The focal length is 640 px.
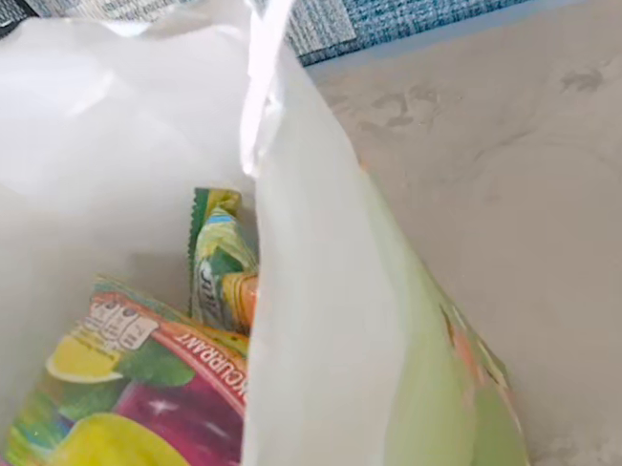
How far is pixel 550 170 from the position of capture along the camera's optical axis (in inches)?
15.77

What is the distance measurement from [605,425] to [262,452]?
27.1 cm

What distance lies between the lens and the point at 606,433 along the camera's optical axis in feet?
1.029

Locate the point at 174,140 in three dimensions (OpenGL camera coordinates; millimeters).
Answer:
(-46, 28, -211)

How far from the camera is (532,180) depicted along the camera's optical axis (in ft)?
1.318

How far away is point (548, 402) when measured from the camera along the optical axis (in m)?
0.331

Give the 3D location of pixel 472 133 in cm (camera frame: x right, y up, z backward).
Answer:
(10.4, 6.1, -43.9)

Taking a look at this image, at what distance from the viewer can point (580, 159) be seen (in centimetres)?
39.7

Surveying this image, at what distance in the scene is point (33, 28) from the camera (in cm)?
18.0

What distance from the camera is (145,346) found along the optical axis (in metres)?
0.178

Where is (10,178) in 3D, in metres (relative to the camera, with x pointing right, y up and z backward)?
(-0.098, 0.016, -0.203)

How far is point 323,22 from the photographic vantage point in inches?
21.59

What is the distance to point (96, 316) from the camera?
190 mm

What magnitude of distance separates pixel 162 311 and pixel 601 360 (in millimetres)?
237
